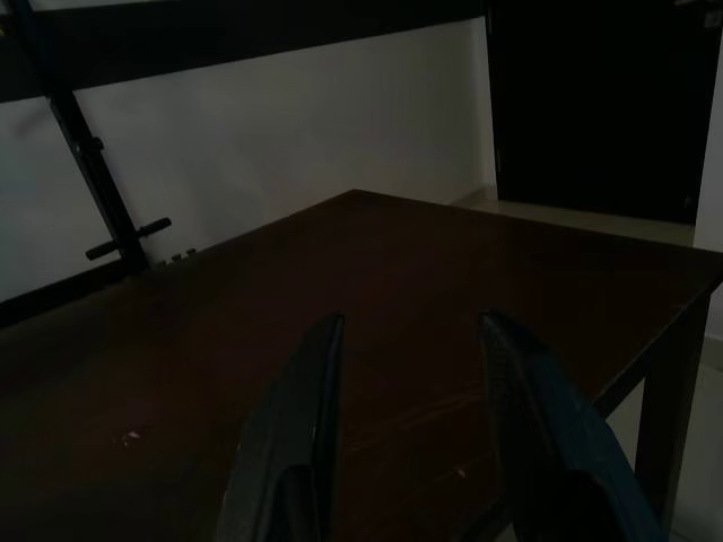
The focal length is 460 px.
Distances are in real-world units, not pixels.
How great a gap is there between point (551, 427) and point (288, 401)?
4.2cm

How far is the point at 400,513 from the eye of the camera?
0.27 metres

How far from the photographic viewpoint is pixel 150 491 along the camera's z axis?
31.7 centimetres

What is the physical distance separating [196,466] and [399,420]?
15.0cm

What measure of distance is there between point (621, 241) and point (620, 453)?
1.633ft

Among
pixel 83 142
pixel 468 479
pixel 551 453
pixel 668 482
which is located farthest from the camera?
pixel 83 142

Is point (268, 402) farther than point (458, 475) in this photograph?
No

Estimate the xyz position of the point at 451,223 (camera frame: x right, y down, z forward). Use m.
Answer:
(0.124, -0.058, 0.667)

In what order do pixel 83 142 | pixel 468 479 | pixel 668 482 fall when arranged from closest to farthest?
1. pixel 468 479
2. pixel 668 482
3. pixel 83 142

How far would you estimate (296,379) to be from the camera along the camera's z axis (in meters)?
0.08

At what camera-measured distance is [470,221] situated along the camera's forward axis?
65.3 cm

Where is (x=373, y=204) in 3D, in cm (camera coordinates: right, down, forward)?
(1.5, -10.4, 82.5)

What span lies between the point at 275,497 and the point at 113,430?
1.304ft

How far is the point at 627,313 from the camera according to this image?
38.9cm

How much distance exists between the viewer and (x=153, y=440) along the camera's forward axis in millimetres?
366

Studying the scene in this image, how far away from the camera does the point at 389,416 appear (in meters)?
0.34

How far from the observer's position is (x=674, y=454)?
52.6cm

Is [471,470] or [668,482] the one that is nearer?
[471,470]

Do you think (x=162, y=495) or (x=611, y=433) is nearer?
(x=611, y=433)

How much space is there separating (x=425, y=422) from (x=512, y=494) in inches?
9.84

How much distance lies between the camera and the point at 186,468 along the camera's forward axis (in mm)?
331

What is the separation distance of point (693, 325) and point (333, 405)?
0.45 m

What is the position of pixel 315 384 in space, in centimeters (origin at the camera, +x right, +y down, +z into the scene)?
(-0.9, 2.1, 7.9)
